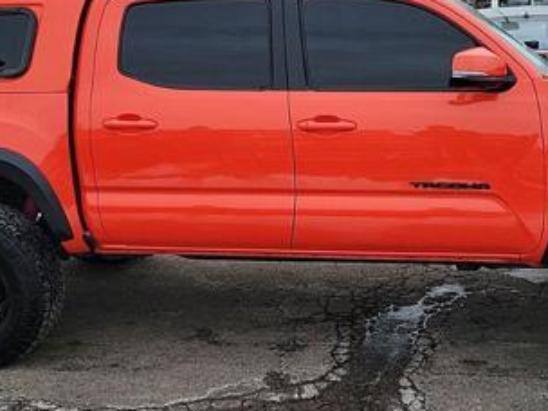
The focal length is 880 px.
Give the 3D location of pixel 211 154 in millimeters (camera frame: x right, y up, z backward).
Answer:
(-293, 245, -4172)

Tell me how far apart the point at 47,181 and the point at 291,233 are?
4.02 feet

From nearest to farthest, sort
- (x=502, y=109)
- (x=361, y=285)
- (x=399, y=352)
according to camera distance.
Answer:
1. (x=502, y=109)
2. (x=399, y=352)
3. (x=361, y=285)

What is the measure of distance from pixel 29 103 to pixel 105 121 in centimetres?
40

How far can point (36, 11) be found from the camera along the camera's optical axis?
4422 mm

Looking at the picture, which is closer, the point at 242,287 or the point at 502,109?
the point at 502,109

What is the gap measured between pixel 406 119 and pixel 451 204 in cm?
44

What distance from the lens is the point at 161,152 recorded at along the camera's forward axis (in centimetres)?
423

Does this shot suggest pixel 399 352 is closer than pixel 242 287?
Yes

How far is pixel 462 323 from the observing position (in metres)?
4.98

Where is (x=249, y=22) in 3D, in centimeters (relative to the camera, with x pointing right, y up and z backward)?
(-12, 89, -422)

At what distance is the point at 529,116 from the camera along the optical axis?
12.6ft

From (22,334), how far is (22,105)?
1.15m

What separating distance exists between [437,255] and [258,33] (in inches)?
53.4

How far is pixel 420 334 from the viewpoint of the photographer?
4835 mm

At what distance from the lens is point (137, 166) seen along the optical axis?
427 cm

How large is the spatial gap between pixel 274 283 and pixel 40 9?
7.81 ft

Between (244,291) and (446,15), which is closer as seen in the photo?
(446,15)

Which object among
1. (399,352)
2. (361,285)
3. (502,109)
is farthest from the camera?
(361,285)

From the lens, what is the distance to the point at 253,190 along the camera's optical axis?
4182 mm

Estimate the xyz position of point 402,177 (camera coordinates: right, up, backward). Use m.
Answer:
(0.59, 0.13, -4.00)

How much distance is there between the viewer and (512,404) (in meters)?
3.96

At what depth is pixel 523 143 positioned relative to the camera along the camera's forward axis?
3858 millimetres
